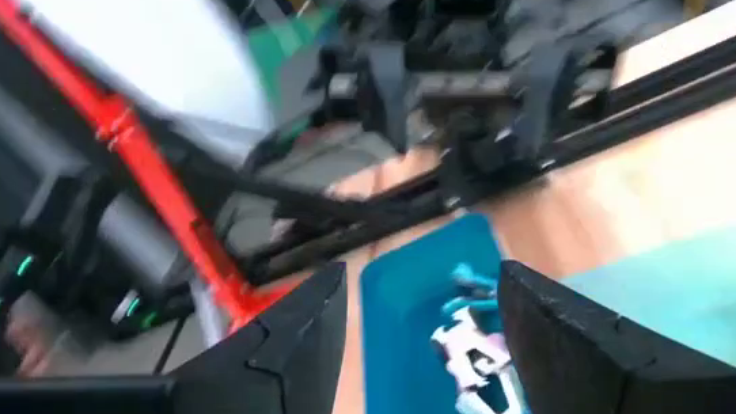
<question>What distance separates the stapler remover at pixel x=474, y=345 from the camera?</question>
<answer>Its depth is about 33.3 cm.</answer>
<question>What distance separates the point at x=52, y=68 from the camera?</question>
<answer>Its depth is about 38.9 cm.</answer>
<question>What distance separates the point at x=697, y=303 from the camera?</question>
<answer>Its depth is about 29.9 cm.</answer>
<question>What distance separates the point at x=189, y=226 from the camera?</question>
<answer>Its depth is about 44.5 cm.</answer>
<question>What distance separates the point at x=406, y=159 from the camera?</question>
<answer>Its depth is about 67.4 cm.</answer>
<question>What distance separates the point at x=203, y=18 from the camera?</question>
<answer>Its depth is about 245.4 cm.</answer>
